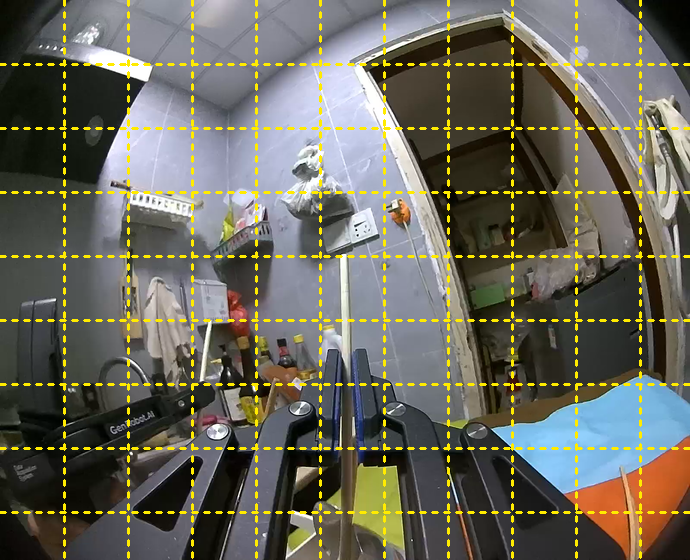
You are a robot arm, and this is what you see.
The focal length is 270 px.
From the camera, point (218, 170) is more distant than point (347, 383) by 965 mm.
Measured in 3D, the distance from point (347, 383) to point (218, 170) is 1278 mm.
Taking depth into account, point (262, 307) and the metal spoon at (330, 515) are 889 mm apart.
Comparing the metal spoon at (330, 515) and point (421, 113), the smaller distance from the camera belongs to the metal spoon at (330, 515).
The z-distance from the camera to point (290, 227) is 886 mm.
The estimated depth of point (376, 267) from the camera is 728 mm.
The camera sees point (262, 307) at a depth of 937 mm.
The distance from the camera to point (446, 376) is 620 mm.
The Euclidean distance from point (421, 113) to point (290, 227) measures 1484 mm.
